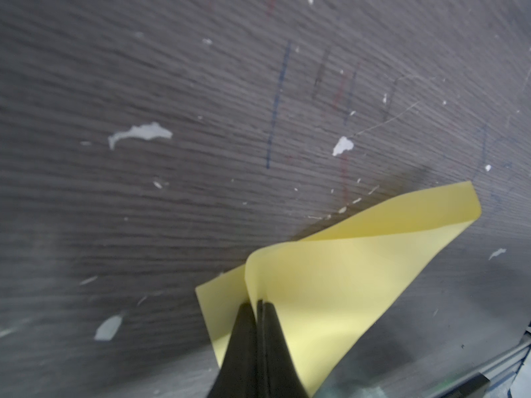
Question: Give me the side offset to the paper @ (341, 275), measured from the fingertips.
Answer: right 46 mm

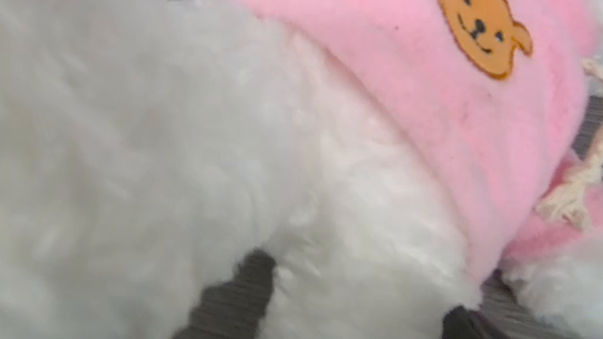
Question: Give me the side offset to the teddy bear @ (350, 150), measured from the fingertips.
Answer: right 24 mm

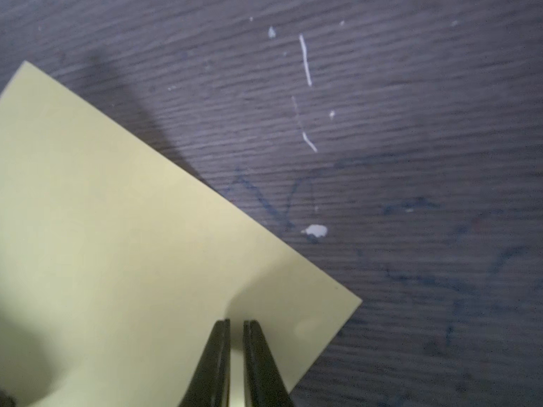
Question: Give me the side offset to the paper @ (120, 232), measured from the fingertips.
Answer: left 52 mm

